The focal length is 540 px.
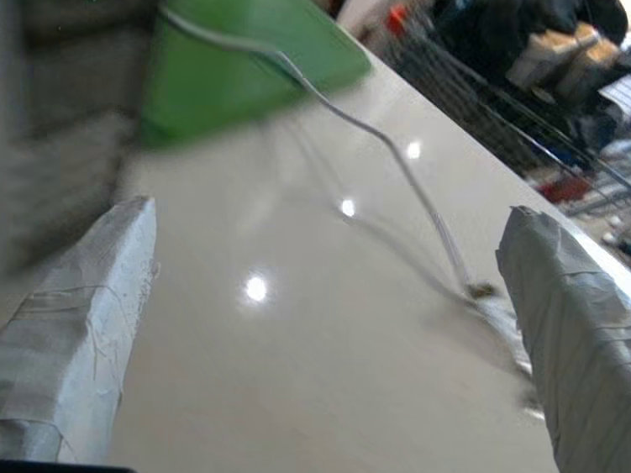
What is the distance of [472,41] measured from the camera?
47.44 inches

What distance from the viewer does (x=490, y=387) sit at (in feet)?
1.72

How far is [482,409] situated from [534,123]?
2.821 feet

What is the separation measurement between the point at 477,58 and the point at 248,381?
1.03 m

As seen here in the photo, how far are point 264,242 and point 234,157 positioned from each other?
98 mm

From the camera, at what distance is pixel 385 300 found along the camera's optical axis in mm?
525

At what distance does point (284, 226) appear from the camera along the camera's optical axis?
0.52m

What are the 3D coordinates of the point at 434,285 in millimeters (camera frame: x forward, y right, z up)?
(569, 122, -51)

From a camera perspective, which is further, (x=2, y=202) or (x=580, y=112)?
(x=580, y=112)

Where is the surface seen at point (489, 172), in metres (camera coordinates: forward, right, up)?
(0.732, 0.227, 0.084)

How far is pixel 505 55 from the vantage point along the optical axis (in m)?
1.19

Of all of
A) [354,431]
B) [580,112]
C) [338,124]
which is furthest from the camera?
[580,112]

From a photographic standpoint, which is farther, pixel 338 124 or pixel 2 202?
pixel 338 124

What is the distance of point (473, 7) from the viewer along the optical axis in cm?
117.4

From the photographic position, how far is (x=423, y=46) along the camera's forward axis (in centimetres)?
124.2

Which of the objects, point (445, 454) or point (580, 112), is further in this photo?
point (580, 112)

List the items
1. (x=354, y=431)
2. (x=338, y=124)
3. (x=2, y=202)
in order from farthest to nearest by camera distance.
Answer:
(x=338, y=124), (x=354, y=431), (x=2, y=202)

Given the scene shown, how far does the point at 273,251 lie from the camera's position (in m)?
0.49

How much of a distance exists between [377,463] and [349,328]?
0.380 ft

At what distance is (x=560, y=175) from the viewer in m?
1.23

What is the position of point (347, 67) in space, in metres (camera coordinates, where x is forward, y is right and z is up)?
(0.705, 0.039, 0.216)

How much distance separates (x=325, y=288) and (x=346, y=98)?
0.29 meters

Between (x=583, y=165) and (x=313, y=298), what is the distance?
931mm
